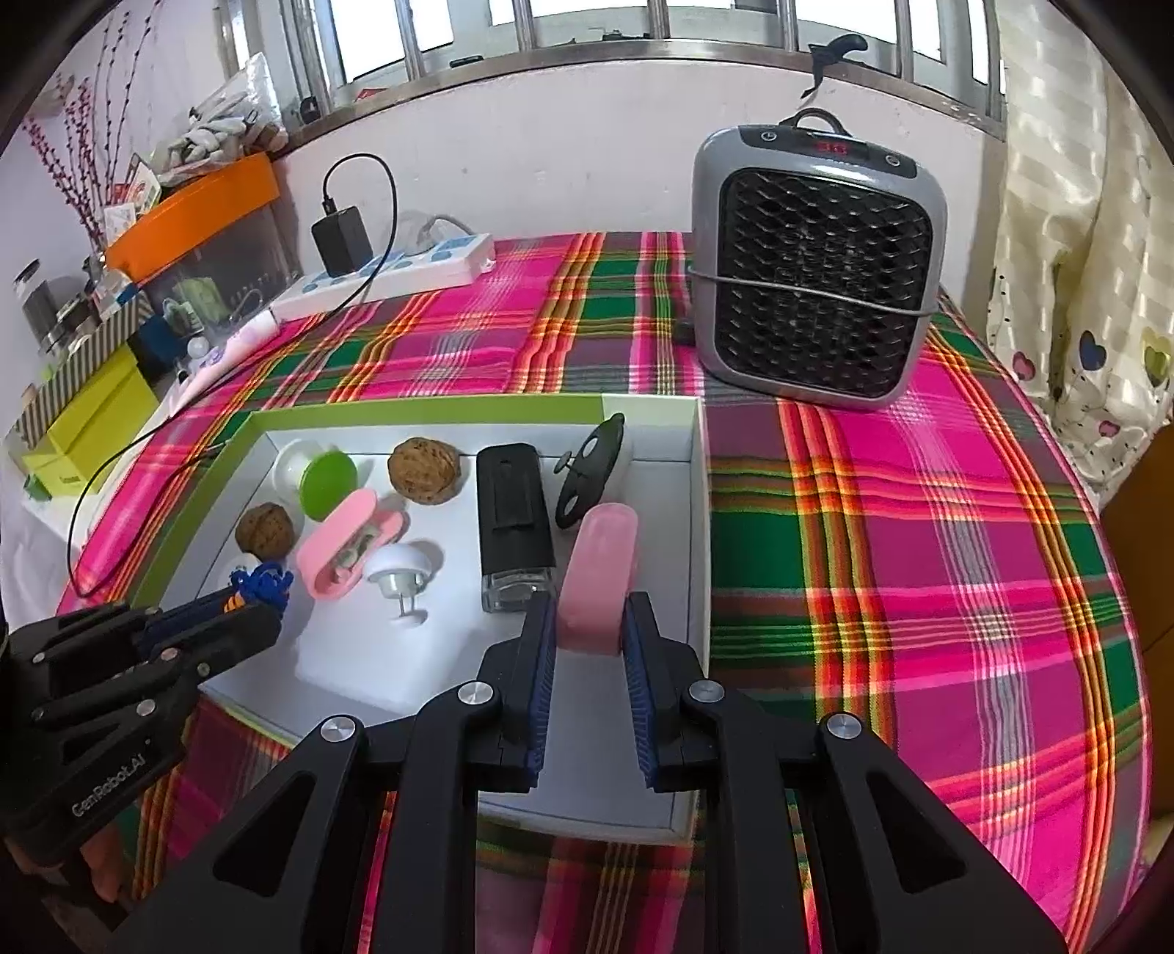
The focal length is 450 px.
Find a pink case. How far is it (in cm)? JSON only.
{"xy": [601, 571], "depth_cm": 12.2}
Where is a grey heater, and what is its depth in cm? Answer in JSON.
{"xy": [817, 233], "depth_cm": 14.0}
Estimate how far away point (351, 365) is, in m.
0.284
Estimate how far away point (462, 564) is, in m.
0.166
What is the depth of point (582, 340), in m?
0.262
